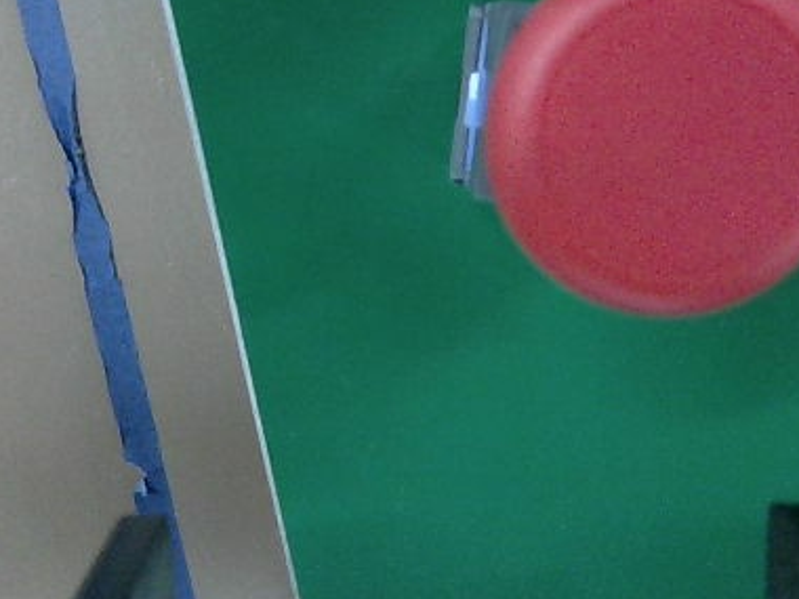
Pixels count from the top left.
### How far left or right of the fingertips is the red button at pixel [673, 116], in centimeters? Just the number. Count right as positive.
2.5

